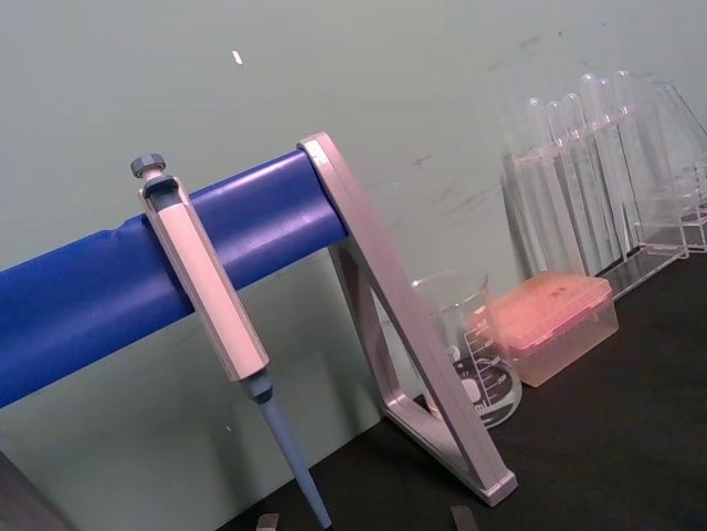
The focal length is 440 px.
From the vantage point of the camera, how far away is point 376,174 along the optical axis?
47.8 centimetres

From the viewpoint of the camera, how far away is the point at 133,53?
14.82 inches

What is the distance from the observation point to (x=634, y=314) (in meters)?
0.496

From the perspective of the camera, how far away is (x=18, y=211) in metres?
0.359

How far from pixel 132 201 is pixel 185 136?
0.252 ft

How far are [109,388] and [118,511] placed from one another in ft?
0.383

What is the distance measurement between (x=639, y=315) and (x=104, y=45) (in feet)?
1.981

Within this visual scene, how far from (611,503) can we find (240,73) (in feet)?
1.558

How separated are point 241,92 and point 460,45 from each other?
265 millimetres

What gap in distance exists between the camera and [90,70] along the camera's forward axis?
36.6 centimetres

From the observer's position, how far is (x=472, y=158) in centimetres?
52.3

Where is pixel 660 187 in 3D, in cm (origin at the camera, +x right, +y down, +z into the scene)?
(43.4, -10.2, 61.4)

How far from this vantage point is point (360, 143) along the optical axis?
1.538ft

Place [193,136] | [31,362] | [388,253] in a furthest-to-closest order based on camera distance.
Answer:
[193,136] → [388,253] → [31,362]

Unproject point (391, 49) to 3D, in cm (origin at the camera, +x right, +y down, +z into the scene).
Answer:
(3.9, -22.8, 47.1)

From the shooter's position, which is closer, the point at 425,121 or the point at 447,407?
the point at 447,407

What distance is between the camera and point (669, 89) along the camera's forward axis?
64.9 cm

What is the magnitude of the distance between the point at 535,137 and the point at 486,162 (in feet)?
0.275

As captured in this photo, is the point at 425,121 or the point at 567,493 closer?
the point at 567,493

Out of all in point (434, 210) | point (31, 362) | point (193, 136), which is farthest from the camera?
point (434, 210)

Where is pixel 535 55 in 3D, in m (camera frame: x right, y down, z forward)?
(0.230, -0.259, 0.552)

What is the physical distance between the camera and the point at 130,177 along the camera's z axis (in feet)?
1.278

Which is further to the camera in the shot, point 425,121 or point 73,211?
point 425,121
